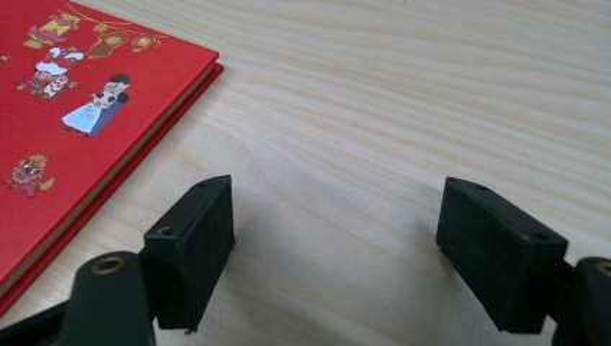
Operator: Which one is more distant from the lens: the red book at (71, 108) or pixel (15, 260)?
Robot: the red book at (71, 108)
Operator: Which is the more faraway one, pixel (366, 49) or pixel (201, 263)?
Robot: pixel (366, 49)
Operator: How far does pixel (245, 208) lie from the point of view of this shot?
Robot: roughly 110mm
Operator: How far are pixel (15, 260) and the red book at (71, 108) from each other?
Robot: roughly 57mm
